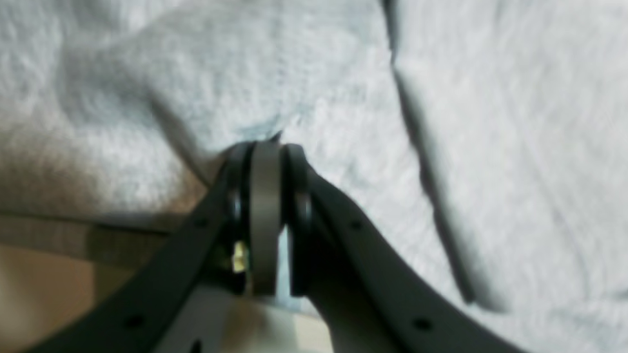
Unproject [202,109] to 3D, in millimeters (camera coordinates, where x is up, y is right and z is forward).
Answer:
(21, -36, 111)

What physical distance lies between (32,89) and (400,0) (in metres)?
0.129

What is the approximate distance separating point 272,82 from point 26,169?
3.50 inches

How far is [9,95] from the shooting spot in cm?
11.0

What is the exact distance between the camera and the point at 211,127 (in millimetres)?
110

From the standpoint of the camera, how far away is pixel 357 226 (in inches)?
3.31

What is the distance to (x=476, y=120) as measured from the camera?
138 mm

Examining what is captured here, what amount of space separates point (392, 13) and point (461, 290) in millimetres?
106

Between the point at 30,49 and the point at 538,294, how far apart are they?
0.190m

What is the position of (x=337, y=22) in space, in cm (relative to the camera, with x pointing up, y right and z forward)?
(5.0, 0.7, 12.1)

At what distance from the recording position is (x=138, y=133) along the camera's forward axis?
11.8cm

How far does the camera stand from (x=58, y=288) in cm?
12.3

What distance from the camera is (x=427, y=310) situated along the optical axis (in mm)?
61

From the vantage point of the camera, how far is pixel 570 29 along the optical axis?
0.145 meters

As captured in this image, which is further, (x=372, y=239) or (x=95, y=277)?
(x=95, y=277)

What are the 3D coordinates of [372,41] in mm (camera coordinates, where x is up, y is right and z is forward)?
(47, 20, 129)

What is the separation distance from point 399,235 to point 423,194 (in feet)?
0.058

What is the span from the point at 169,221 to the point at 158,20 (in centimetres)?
6.7

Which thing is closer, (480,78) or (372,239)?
(372,239)

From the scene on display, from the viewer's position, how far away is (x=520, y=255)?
5.11 inches
